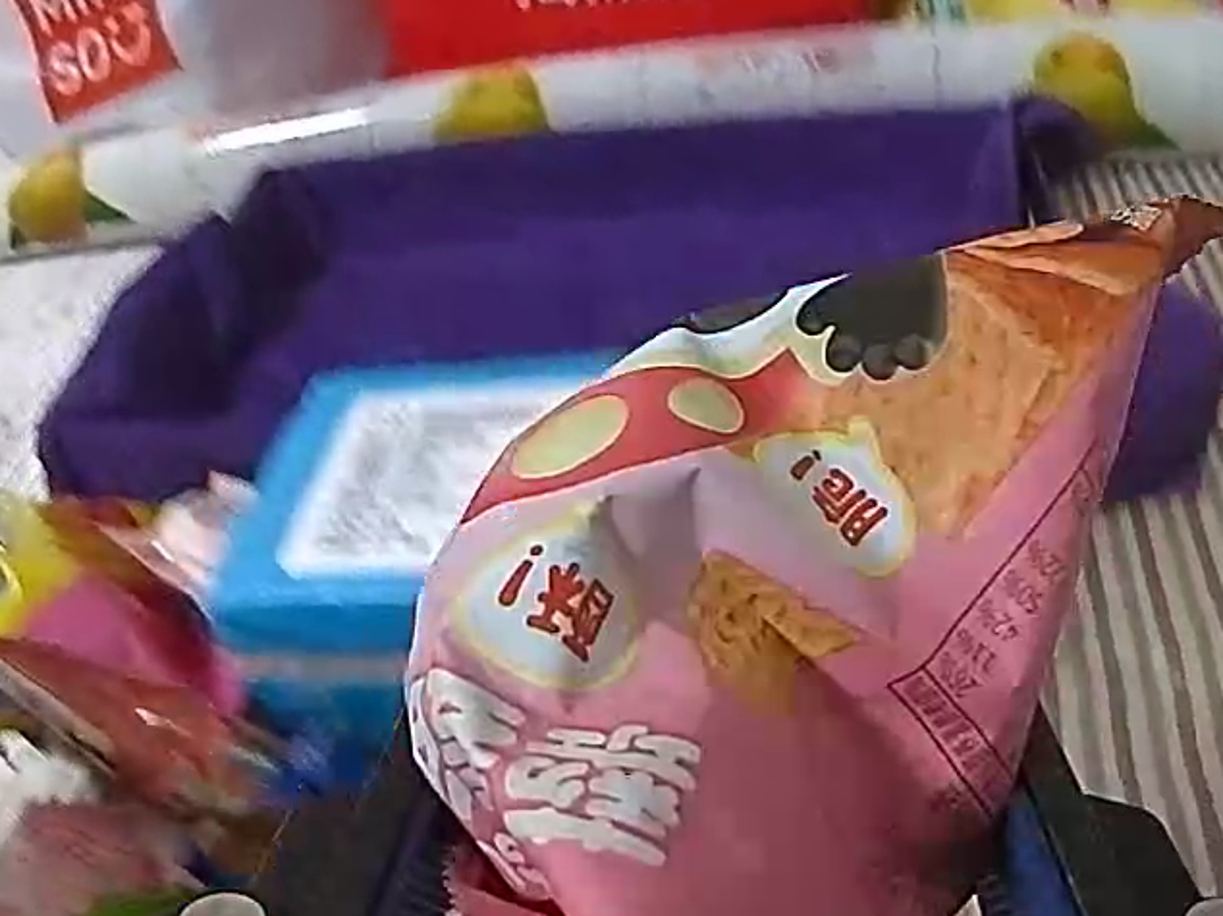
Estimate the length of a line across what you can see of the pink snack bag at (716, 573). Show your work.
True span ~ 4.9 cm
Edge pixels: (476, 488), (1043, 690)
Span in pixels = sqrt((1043 - 476)**2 + (690 - 488)**2) = 602 px
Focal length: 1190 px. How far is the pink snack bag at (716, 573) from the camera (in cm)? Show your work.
Depth = focal length * true span / span in pixels = 1190 * 4.9 / 602 = 9.7 cm
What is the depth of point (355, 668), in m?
0.26
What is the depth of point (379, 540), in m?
0.26
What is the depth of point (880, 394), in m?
0.10
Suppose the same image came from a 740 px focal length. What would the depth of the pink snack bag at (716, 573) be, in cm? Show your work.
Depth = focal length * true span / span in pixels = 740 * 4.9 / 602 = 6.0 cm
